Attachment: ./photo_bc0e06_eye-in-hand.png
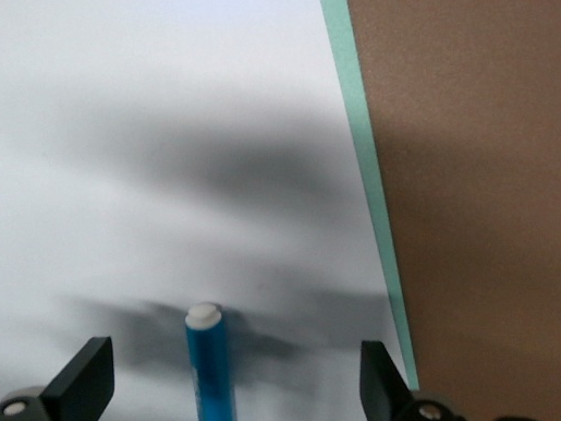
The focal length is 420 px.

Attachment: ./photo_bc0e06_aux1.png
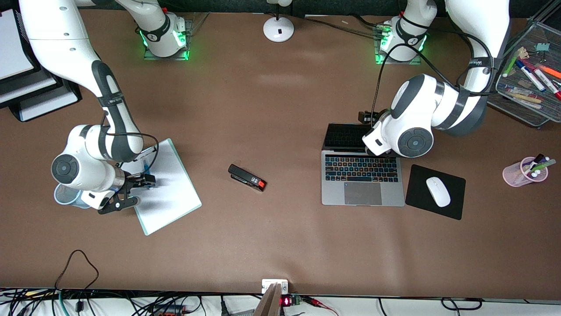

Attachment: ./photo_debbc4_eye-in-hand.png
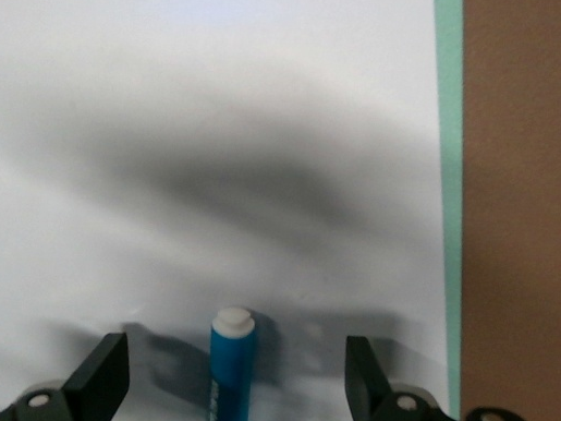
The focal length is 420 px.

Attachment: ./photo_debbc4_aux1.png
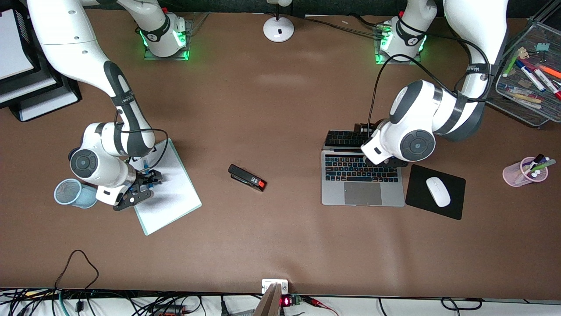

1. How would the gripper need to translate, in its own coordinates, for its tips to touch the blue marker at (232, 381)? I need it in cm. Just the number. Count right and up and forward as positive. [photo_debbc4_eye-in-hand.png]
-0.2, -0.5, -1.3
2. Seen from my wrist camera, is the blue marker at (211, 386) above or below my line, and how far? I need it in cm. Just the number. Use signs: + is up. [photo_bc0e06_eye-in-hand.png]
-2.3
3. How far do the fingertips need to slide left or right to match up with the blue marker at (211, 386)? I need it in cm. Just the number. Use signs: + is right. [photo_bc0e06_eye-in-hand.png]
-1.3
